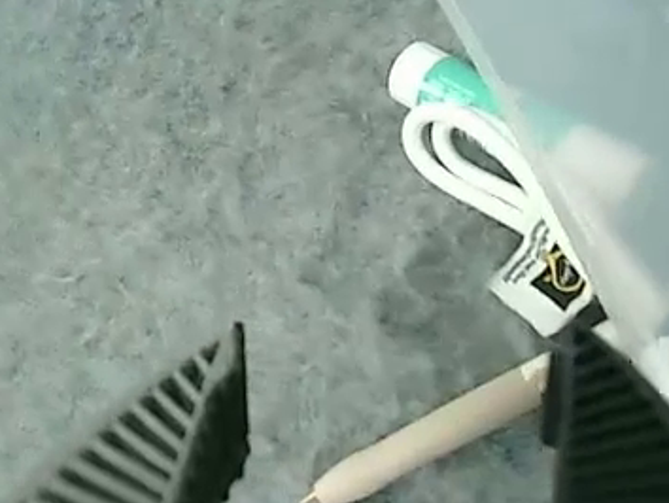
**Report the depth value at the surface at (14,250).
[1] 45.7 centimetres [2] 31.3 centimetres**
[2]

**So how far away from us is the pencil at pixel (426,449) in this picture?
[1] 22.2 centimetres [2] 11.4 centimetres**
[1]

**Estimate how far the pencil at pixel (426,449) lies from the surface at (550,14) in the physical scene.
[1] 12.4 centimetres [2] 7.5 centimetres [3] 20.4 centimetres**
[1]

